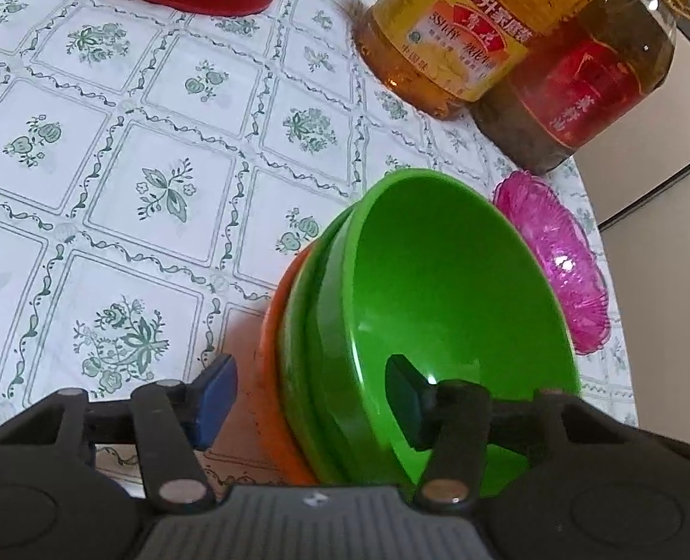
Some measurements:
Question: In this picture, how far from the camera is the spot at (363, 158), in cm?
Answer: Somewhere near 35.3 cm.

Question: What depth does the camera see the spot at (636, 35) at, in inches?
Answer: It's about 14.4 in away.

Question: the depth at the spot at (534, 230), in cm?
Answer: It's about 39.0 cm away.

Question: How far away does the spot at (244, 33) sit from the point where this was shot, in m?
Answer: Approximately 0.340 m.

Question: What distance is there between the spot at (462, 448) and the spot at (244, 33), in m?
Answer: It comes to 0.375 m.

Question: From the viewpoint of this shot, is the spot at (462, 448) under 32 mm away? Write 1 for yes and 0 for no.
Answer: 0

